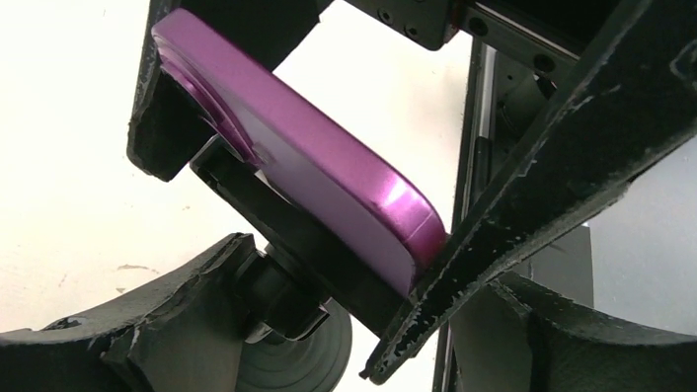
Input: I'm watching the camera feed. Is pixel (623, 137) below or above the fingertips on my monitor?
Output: above
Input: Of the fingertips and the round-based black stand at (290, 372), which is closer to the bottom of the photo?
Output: the round-based black stand at (290, 372)
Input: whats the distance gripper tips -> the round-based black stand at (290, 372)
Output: around 18.0 centimetres
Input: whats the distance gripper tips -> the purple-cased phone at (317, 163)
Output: around 8.2 centimetres
